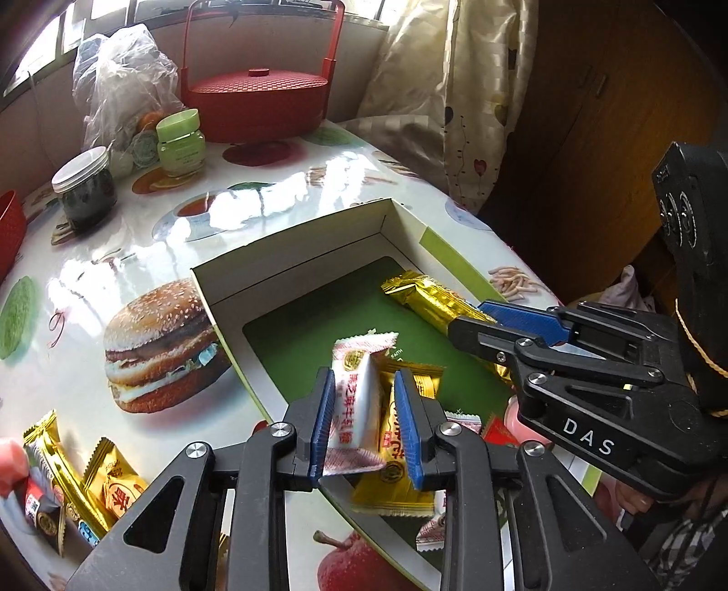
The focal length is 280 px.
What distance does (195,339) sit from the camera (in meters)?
0.141

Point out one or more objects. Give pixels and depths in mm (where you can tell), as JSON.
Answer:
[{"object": "red lidded basket", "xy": [255, 100], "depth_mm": 249}, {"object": "green jar", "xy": [179, 142], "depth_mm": 203}, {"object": "open cardboard box", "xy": [290, 244], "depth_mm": 164}, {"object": "plastic bag", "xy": [123, 77]}, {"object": "dark jar", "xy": [84, 189]}, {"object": "yellow candy", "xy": [400, 476], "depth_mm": 107}]

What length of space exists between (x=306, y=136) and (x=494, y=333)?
34.5cm

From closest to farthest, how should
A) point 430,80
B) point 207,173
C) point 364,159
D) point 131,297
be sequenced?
point 131,297, point 207,173, point 364,159, point 430,80

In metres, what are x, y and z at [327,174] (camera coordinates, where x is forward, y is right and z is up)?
(0.269, -0.036, 0.137)

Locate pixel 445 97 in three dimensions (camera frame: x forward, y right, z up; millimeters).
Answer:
(454, 178, 443)

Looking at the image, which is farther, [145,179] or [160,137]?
[145,179]

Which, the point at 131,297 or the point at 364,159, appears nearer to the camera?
the point at 131,297

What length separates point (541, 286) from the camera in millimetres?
235

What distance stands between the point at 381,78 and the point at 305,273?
61.1 cm

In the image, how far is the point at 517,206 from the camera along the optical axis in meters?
0.763

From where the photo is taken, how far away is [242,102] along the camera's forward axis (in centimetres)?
24.6

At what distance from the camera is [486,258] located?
9.30 inches

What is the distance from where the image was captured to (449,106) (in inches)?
18.09

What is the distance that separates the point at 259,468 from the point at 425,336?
0.437ft

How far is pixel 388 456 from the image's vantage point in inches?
4.32

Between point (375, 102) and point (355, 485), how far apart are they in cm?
71.5

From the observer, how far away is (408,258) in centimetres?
20.9
